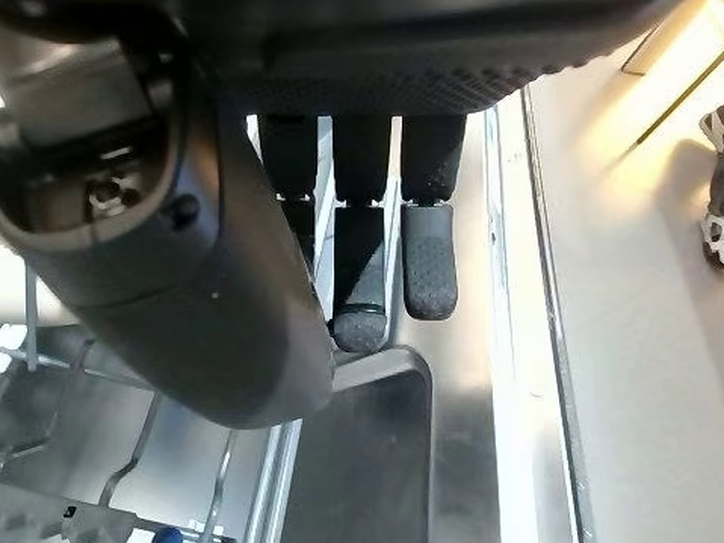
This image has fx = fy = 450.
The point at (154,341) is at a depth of 0.06 m.
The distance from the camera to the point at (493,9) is 0.05 m.
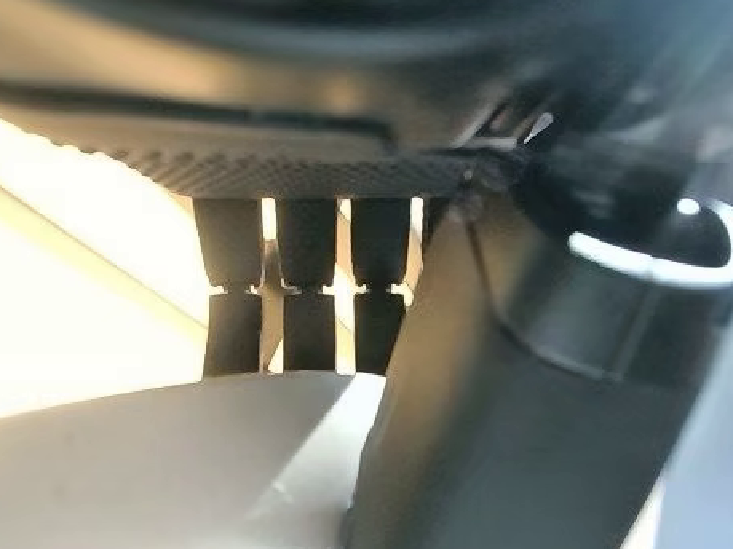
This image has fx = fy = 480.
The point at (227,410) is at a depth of 0.08 m.
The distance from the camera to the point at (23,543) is 0.06 m.
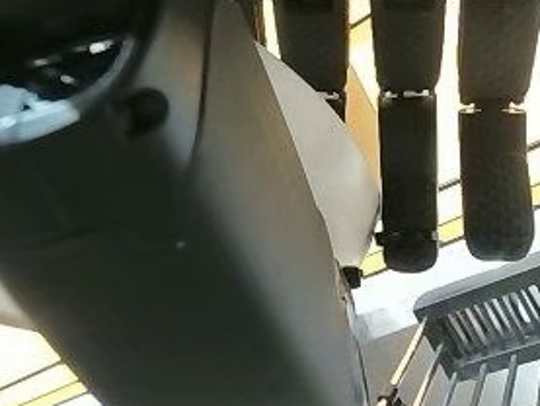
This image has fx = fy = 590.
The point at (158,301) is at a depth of 0.07 m.
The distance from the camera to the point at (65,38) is 0.05 m.
